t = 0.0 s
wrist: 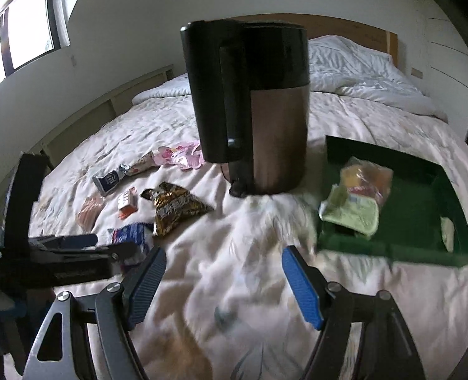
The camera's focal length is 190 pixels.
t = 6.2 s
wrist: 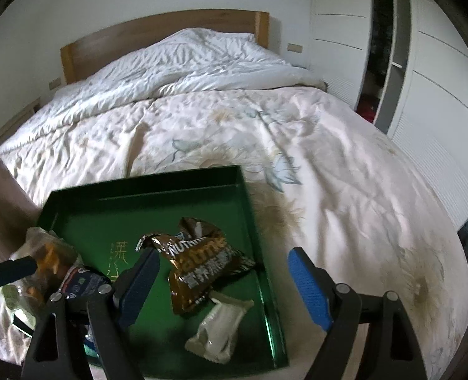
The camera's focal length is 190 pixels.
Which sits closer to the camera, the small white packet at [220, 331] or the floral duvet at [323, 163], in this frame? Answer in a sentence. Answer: That would be the small white packet.
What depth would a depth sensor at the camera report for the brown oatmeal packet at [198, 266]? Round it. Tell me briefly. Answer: Estimated at 14cm.
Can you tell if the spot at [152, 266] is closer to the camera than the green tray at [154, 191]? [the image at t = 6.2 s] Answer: Yes
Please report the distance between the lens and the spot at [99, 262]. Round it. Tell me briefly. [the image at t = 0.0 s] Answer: Maybe 11cm.
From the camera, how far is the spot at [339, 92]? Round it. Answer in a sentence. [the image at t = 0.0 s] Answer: The camera is 63cm from the spot at [339, 92].
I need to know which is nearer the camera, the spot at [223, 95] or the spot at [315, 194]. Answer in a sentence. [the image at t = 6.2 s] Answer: The spot at [315, 194] is closer to the camera.
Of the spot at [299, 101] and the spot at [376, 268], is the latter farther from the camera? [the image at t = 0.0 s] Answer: No
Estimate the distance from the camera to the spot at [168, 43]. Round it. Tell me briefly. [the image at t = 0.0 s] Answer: Looks like 152cm.
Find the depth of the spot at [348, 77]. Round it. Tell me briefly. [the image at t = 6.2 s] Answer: 113cm, roughly.
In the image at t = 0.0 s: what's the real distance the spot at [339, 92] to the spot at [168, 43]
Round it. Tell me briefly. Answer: Somewhere around 185cm.
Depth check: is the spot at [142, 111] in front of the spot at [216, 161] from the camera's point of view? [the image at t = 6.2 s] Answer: No
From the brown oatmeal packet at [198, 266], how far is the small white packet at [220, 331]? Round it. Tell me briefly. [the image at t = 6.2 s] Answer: Looks like 6cm.
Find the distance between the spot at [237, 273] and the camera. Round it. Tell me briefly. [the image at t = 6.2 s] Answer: About 16cm from the camera.
